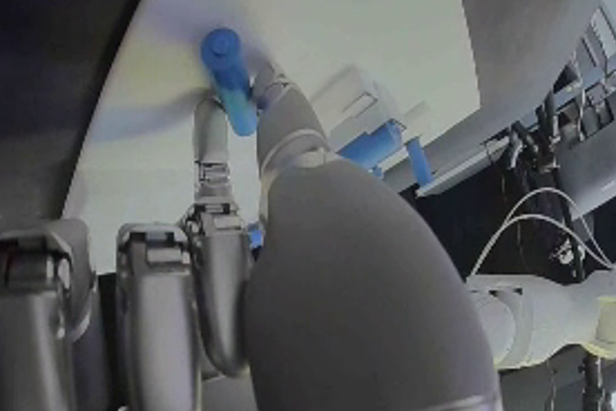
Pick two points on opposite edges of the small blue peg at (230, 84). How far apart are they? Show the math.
Actual size ≈ 4.3 cm
Endpoints: (216, 31), (243, 134)
Size in pixels = √((243 - 216)² + (134 - 31)²) = 106 px
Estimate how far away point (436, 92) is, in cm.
22.6
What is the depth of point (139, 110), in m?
0.119
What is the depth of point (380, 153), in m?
0.190
